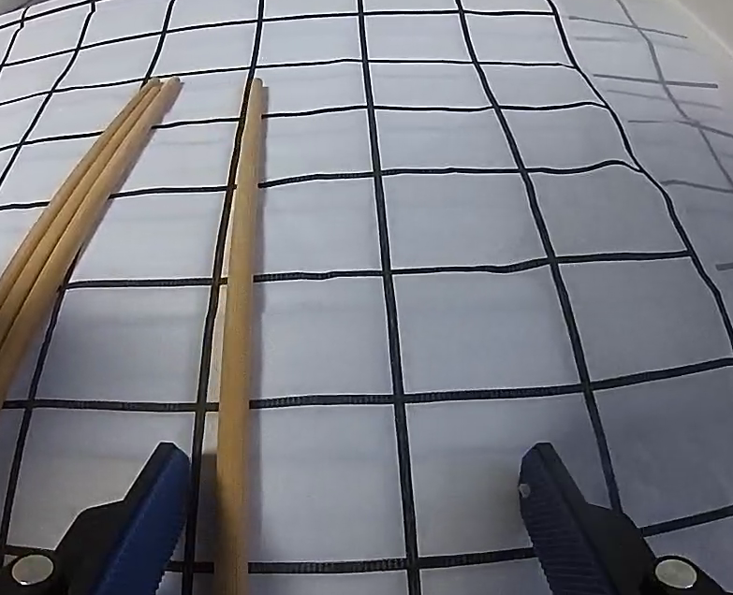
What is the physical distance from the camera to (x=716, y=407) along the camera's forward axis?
0.127m

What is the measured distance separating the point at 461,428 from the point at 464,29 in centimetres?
19.2

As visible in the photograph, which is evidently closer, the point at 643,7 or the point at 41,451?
the point at 41,451

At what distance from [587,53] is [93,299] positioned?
23.0 centimetres

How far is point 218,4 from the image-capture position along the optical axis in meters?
0.251

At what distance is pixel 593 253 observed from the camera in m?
0.159

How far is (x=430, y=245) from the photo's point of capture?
16.2 cm

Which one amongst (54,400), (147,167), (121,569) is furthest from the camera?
(147,167)

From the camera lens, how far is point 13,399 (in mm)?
129

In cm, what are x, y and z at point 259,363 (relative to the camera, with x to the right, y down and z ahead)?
(-2.6, 1.6, 13.9)

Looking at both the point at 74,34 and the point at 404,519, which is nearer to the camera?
the point at 404,519

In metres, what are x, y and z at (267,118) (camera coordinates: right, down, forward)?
(-0.036, -0.066, 0.202)

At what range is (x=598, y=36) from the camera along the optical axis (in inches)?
9.52

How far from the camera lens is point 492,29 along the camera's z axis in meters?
0.242

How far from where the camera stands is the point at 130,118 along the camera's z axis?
19.8 cm

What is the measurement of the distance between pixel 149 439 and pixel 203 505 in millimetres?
22

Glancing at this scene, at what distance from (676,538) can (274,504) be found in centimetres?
9.0

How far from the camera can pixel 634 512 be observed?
11.3 cm

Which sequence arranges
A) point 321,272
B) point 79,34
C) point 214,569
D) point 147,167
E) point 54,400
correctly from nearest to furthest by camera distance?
1. point 214,569
2. point 54,400
3. point 321,272
4. point 147,167
5. point 79,34

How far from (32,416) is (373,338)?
0.295ft

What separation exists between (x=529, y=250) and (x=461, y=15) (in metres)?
0.147

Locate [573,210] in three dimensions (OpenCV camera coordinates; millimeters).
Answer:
(64, -27, 170)

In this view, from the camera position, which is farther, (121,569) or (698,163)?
(698,163)
